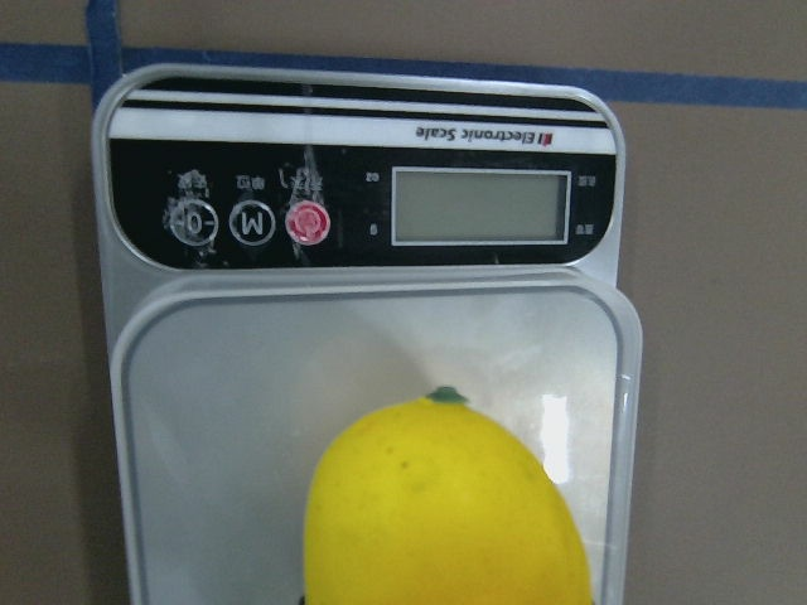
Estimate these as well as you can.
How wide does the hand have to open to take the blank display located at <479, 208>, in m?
Approximately 0.023m

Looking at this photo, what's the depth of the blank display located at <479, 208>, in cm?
Approximately 17.8cm

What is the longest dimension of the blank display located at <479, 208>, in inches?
Approximately 2.2in

